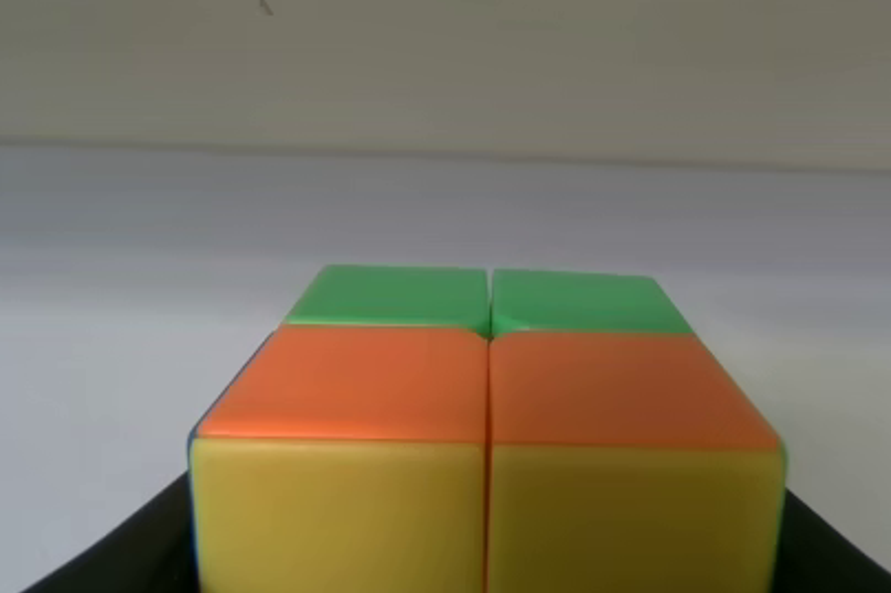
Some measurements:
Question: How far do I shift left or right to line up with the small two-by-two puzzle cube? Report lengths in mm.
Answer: right 5 millimeters

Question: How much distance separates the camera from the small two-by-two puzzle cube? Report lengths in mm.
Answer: ~65 millimeters

